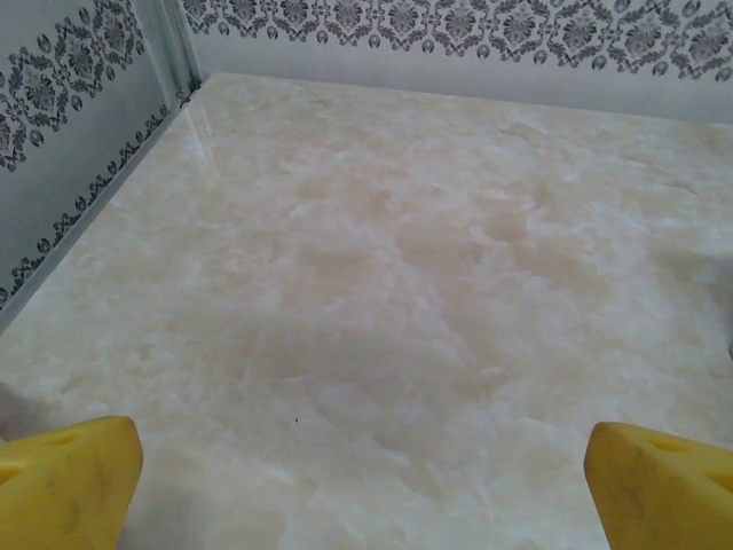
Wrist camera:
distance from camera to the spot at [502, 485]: 25.5 centimetres
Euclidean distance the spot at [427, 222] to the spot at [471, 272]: 6.1 centimetres
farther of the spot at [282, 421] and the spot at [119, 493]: the spot at [282, 421]
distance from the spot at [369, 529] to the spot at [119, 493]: 18.7 centimetres
